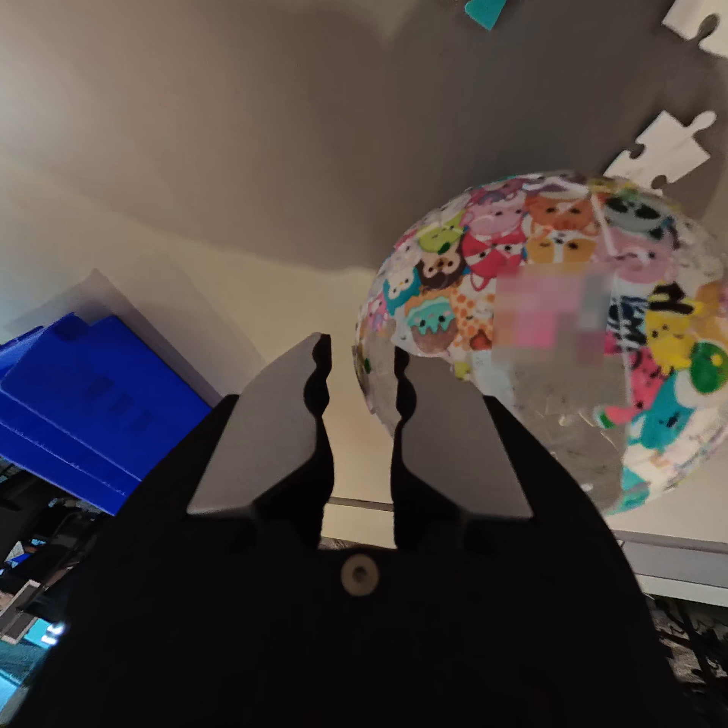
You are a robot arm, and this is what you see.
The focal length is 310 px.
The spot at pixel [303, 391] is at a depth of 9.3 centimetres.
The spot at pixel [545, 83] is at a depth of 12.3 centimetres.
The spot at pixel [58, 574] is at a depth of 227.0 centimetres.
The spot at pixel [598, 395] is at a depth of 7.1 centimetres.
